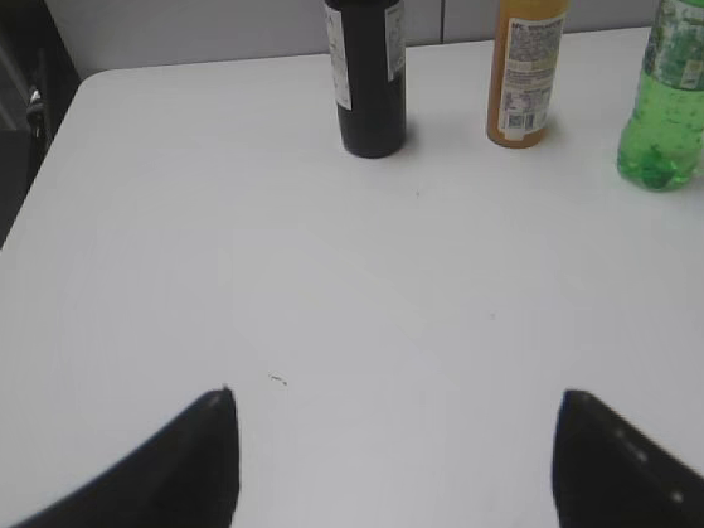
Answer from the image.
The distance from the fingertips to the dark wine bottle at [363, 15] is 39 centimetres.
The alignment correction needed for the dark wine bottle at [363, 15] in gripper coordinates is 2 centimetres left and 9 centimetres up.
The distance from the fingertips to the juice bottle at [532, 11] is 41 centimetres.
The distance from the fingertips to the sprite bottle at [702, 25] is 37 centimetres.
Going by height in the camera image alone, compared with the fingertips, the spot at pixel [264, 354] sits higher.
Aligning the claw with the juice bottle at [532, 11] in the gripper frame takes 10 centimetres right and 9 centimetres up.
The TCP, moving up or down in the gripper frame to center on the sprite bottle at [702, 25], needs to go 8 centimetres up.
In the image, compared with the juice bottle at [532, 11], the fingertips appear lower.
